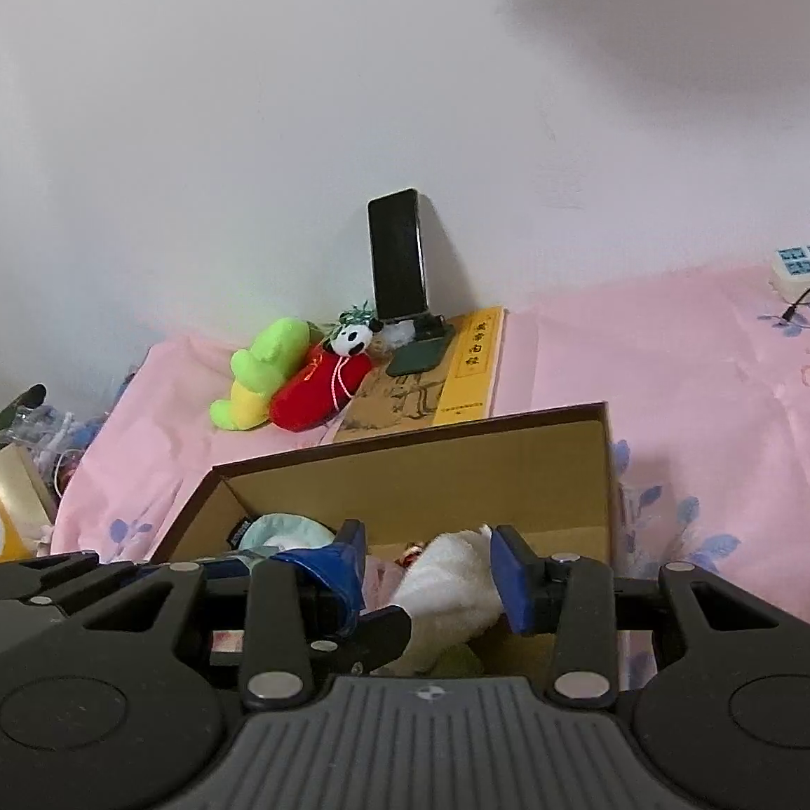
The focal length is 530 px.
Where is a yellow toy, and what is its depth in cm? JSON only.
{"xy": [260, 368], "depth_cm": 63.8}
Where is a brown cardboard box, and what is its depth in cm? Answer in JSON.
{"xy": [537, 473], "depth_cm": 33.7}
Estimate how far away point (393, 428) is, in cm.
53.8
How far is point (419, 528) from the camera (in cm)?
39.4
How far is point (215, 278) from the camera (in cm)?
74.7
